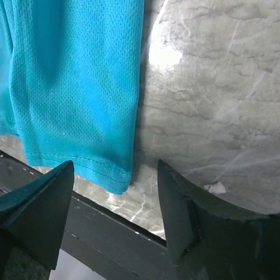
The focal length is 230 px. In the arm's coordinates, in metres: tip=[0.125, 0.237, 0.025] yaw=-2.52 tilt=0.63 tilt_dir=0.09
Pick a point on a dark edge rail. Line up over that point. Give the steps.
Dark edge rail: at (107, 234)
Spot straight below the gripper: (119, 162)
Error right in the picture ≈ -0.021 m
Error up in the picture ≈ -0.103 m
Picture right, in the arm's axes = (cos(yaw), sin(yaw)) = (cos(-2.52), sin(-2.52)) = (-0.813, -0.582)
Picture up, in the arm's axes = (-sin(yaw), cos(yaw)) = (0.582, -0.813)
Move = error right × picture right + error up × picture up = -0.021 × (-0.813, -0.582) + (-0.103) × (0.582, -0.813) = (-0.043, 0.096) m
Goal = tip + move = (0.125, 0.237) + (-0.043, 0.096) = (0.082, 0.333) m
Distance to move = √((-0.043)² + 0.096²) = 0.105 m
Lined up before moving (within 0.02 m)? 0.105 ≥ 0.02, so no
